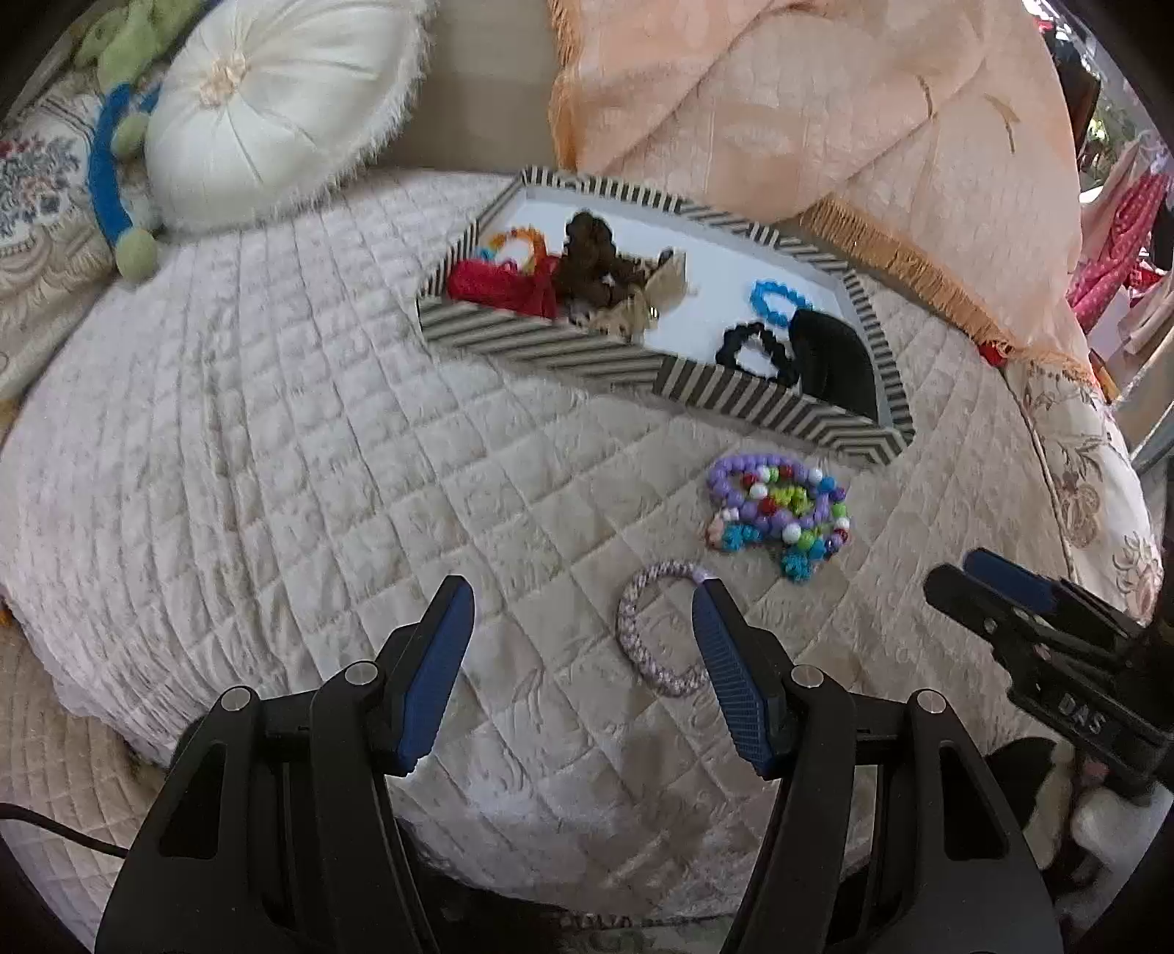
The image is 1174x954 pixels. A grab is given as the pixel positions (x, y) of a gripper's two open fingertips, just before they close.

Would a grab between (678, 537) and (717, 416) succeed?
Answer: No

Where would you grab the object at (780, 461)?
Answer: [[767, 575], [790, 450]]

